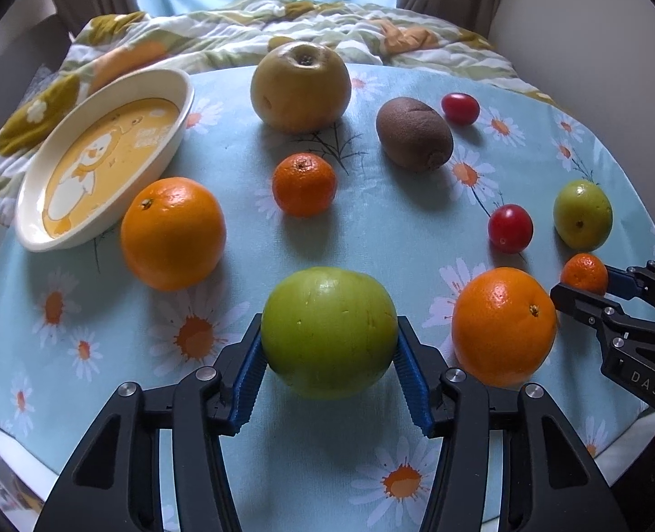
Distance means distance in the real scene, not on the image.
Going straight from point (166, 85) to point (268, 442) covers 0.284 meters.
The camera is separated from point (268, 442) by 0.114 meters.
Looking through the camera, point (155, 151) is about 0.136 meters away.
Looking at point (182, 148) and point (491, 390), the camera sits closer to point (491, 390).
Point (357, 47) appears at a camera distance of 0.469 meters.
Point (166, 85) sits 0.184 meters from the camera.
